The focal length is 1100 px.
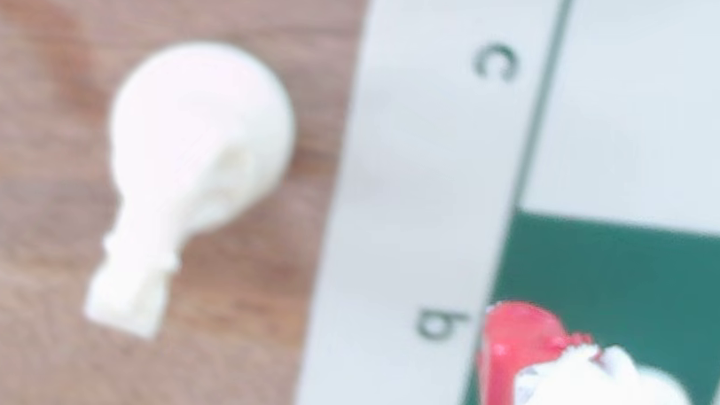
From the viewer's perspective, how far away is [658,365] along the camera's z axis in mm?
146

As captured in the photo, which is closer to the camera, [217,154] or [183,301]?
[217,154]

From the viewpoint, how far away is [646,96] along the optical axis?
12.9 cm

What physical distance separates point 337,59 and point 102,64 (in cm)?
2.9

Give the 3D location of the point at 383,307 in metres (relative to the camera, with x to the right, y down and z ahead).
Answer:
(0.003, 0.014, 0.143)

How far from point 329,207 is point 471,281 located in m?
0.02

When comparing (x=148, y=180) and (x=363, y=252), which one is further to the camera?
(x=363, y=252)

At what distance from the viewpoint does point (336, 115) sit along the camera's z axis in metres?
0.13

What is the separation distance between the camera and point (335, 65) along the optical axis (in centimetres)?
12.9

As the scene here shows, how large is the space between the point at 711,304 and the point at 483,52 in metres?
0.05

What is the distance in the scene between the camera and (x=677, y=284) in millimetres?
141

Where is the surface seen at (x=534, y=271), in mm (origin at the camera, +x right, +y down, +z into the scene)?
(22, 9, 140)

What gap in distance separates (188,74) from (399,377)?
5.2 cm

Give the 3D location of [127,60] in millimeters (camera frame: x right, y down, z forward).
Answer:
(-28, -17, 130)

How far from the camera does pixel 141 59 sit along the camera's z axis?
0.426 feet

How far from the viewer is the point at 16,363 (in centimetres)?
15.0

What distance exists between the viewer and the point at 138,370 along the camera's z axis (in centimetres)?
14.9

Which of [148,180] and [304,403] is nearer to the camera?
[148,180]

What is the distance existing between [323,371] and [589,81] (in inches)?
2.09

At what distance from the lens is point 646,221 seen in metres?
0.14
